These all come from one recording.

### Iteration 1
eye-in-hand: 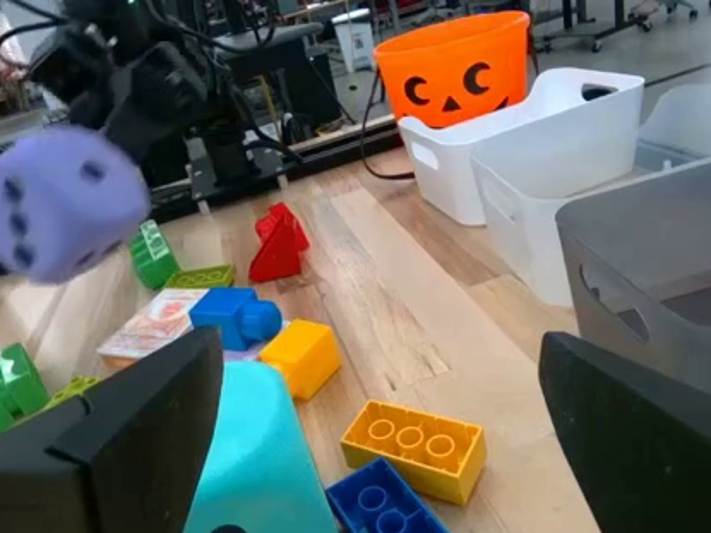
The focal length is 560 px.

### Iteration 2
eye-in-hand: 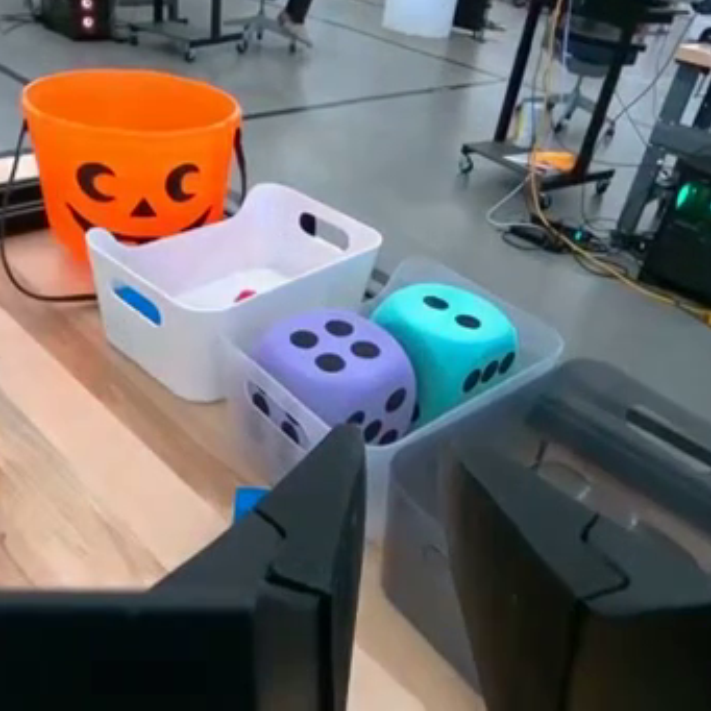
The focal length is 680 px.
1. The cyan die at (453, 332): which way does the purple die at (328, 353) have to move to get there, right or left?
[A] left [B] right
[B]
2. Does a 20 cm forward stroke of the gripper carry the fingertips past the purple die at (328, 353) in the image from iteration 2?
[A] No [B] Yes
[A]
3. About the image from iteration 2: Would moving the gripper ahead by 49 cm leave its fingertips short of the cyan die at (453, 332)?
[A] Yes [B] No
[B]
